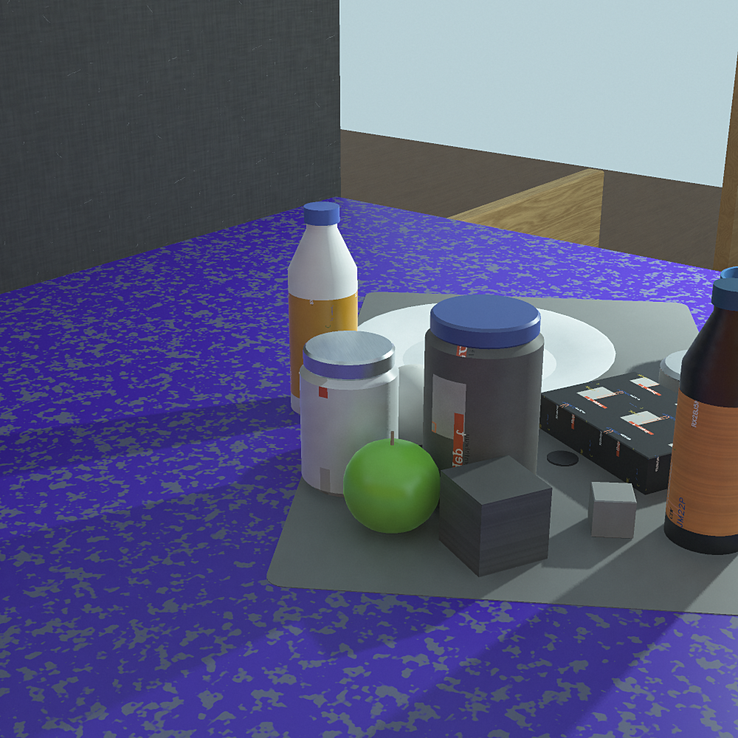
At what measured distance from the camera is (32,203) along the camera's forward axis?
1350 millimetres

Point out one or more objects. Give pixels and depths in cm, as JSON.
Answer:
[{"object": "coin", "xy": [562, 458], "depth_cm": 95.2}, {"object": "block", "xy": [494, 515], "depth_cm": 77.9}]

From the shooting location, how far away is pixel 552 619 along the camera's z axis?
747 millimetres

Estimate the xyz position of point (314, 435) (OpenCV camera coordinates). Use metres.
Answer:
(-0.040, 0.050, 0.880)

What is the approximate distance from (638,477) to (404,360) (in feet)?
1.02

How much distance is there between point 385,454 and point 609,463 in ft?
0.69

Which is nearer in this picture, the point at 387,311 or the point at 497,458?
the point at 497,458

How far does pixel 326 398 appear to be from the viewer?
0.86 m

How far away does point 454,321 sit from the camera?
82.2 centimetres

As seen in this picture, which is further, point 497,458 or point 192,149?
point 192,149

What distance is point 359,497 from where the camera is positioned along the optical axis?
32.21 inches

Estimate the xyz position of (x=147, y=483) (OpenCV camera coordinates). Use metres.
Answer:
(-0.171, 0.088, 0.918)

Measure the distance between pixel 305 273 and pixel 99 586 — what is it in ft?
1.07

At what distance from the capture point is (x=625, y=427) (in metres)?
0.94

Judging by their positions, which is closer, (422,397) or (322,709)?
(322,709)

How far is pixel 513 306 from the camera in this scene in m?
0.85

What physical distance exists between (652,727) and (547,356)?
21.48 inches

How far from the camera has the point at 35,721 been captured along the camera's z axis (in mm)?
655
